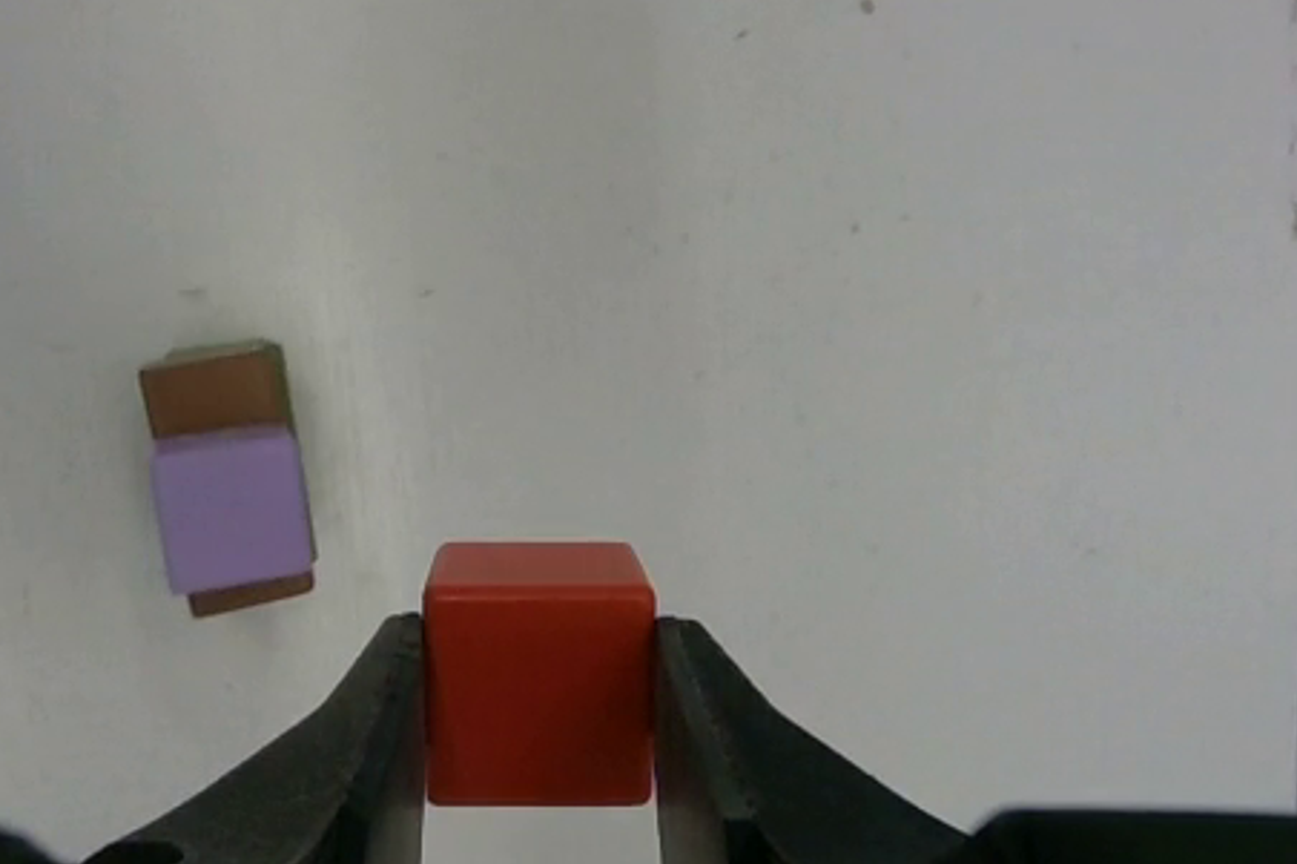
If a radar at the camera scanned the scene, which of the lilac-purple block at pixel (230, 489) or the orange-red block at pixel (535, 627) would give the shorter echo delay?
the orange-red block
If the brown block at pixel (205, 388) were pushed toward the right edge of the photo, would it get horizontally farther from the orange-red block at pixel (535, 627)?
no
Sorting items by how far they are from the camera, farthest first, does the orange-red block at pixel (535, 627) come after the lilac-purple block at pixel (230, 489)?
yes
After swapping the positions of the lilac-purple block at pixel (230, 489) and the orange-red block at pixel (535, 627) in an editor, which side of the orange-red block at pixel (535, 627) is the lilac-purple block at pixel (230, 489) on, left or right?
right
